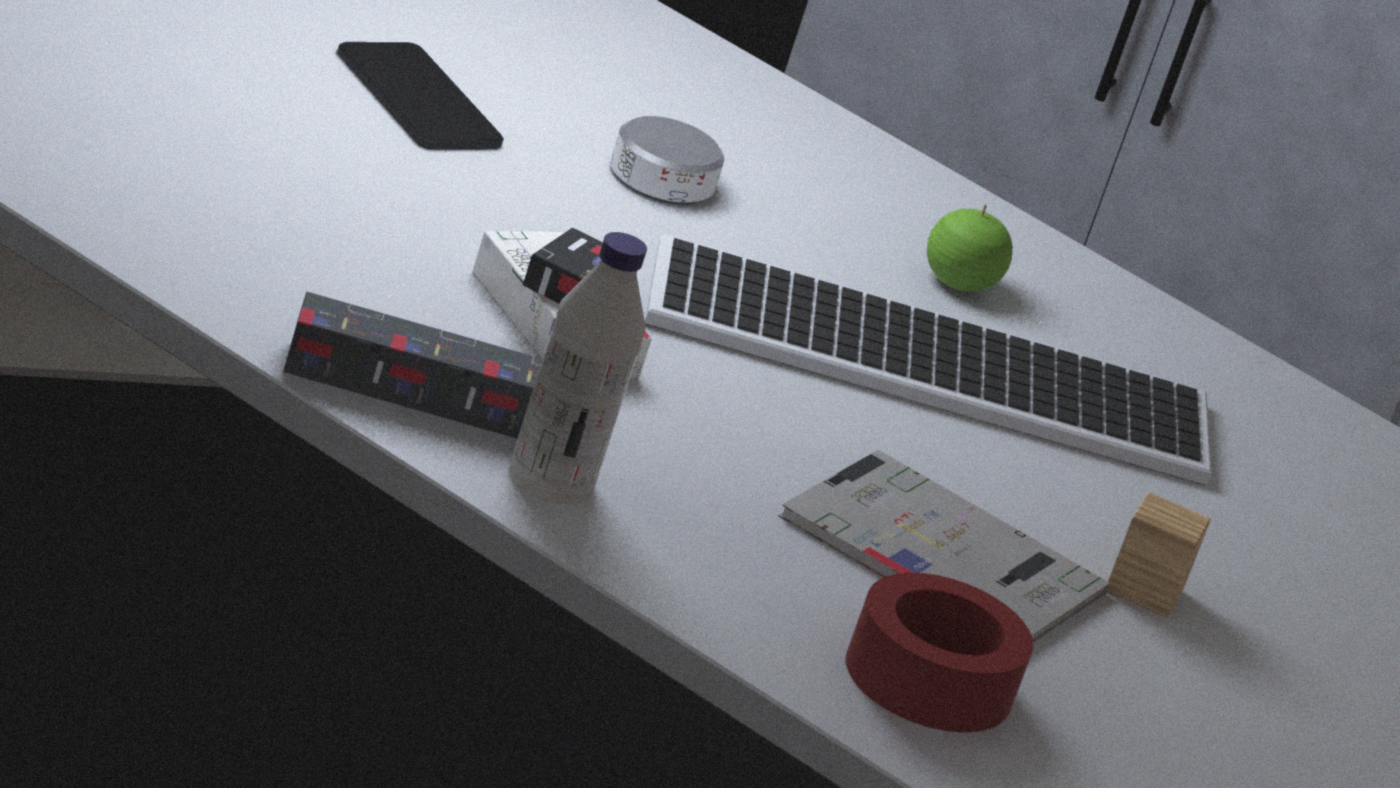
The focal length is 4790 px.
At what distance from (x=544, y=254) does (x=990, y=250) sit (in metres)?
0.418

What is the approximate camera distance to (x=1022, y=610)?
3289 millimetres

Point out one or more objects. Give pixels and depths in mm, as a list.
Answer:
- keyboard (930,359): 3561 mm

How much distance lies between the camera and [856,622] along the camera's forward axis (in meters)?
3.232

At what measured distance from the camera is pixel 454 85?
12.318 feet

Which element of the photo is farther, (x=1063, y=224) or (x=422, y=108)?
(x=1063, y=224)

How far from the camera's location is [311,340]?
10.794 ft

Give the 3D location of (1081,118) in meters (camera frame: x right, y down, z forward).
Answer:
(0.376, -0.271, 4.717)

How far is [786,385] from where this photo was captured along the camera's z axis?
3.497 m

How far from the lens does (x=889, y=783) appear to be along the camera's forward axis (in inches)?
121.21

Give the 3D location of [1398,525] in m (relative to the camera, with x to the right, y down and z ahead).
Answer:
(0.522, 0.098, 3.582)

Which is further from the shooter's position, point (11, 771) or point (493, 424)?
point (11, 771)

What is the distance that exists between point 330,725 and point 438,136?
0.941 meters

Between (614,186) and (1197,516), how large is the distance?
587 millimetres

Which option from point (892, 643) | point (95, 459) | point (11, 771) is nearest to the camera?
point (892, 643)

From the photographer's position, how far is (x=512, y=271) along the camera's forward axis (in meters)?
3.460

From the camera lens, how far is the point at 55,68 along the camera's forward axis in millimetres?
3603

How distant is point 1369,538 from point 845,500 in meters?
0.443
